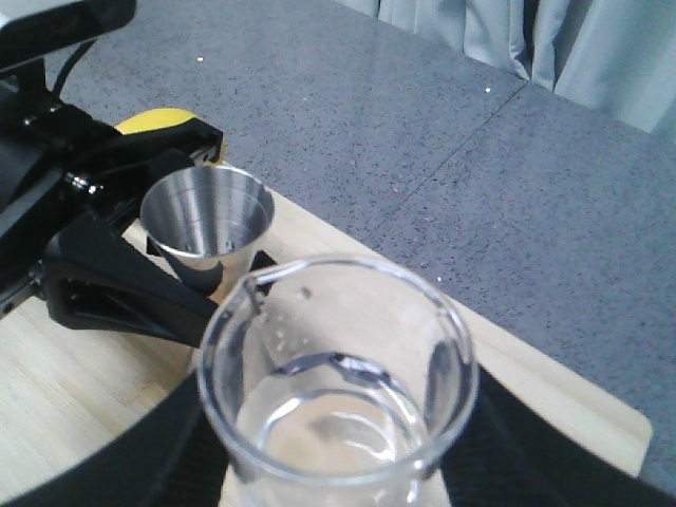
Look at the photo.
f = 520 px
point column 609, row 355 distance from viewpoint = 34 cm
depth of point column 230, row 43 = 56 cm
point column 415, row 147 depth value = 47 cm
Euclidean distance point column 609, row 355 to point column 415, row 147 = 23 cm
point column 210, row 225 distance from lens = 20 cm
